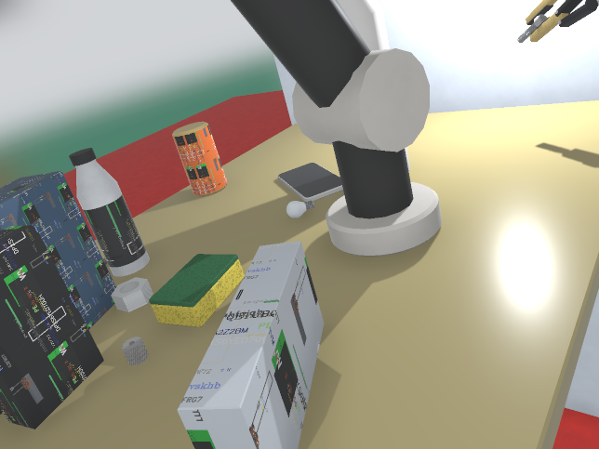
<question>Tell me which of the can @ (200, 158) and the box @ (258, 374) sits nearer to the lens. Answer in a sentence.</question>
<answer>That would be the box.</answer>
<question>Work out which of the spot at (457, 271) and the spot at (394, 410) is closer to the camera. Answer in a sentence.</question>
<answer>Pretty sure it's the spot at (394, 410).</answer>
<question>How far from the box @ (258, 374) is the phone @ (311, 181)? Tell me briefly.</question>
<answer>About 51.0 cm.</answer>
